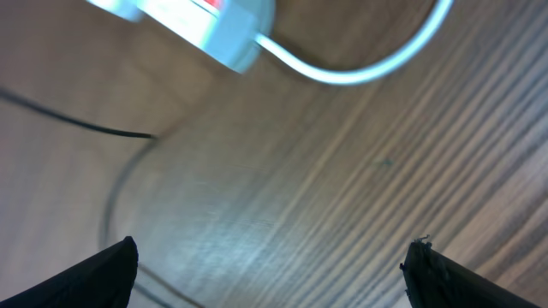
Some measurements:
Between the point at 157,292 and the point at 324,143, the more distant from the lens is the point at 157,292.
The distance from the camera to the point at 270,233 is 9.3 in.
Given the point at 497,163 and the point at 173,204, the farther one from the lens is the point at 173,204.
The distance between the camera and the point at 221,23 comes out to 8.4 in.
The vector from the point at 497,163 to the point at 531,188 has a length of 0.9 in.
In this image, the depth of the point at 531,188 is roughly 6.8 in.
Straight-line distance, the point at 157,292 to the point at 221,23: 10.3 in.
